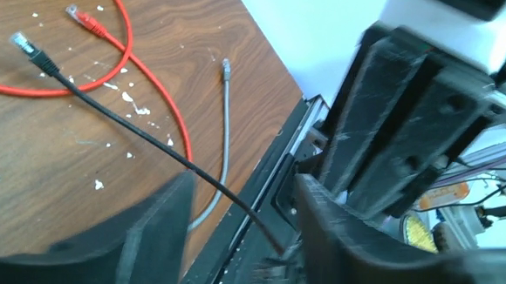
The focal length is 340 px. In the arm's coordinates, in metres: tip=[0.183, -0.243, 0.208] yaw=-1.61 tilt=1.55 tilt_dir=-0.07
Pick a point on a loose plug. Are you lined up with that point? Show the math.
Loose plug: pixel (22, 43)
Where the gripper would land if lowered straight down: (53, 272)
Offset right in the picture ≈ -0.096 m
Offset up in the picture ≈ 0.170 m
Picture right, in the arm's axes = (cos(yaw), sin(yaw)) = (cos(-1.61), sin(-1.61)) = (-0.039, -0.999)
Picture up, in the arm's axes = (-sin(yaw), cos(yaw)) = (0.999, -0.039)
Move = offset right × picture right + offset up × picture up = -0.096 × (-0.039, -0.999) + 0.170 × (0.999, -0.039) = (0.174, 0.089) m
Target = tip + move = (0.183, -0.243) + (0.174, 0.089) = (0.357, -0.154) m
Distance to move = √(0.174² + 0.089²) = 0.195 m
Lined up (within 0.02 m)? 0.195 ≥ 0.02, so no
